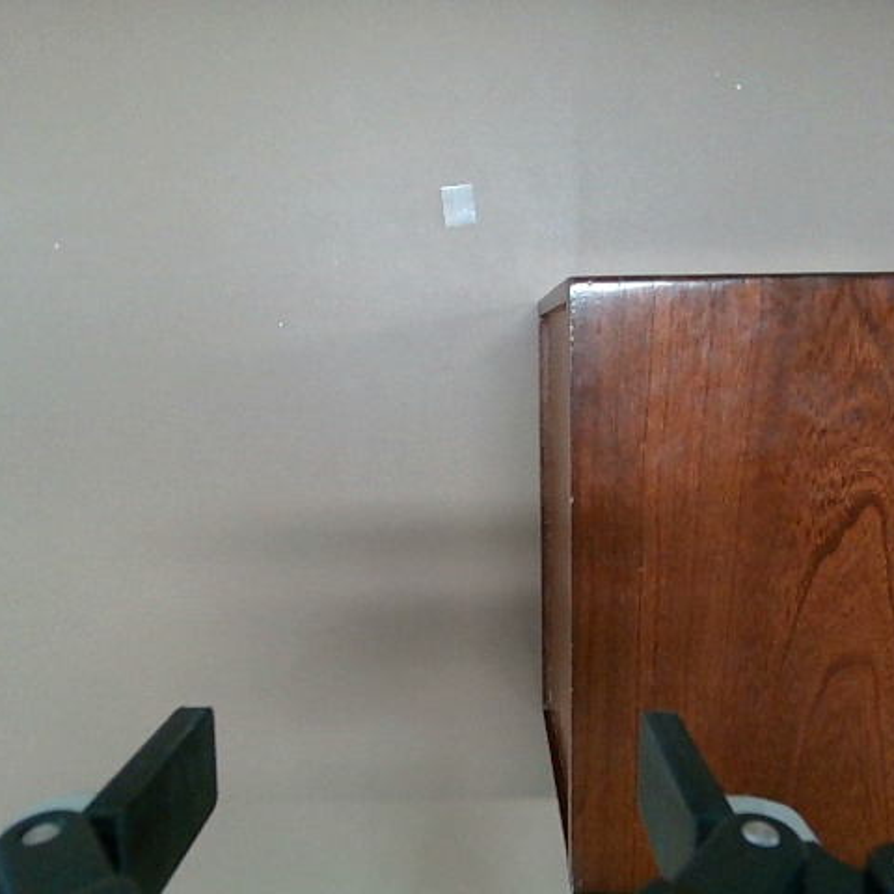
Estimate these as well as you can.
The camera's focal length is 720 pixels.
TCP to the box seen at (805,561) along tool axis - 8.4 inches
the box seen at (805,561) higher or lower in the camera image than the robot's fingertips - higher
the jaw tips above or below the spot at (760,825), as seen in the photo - above
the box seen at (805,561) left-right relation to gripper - right
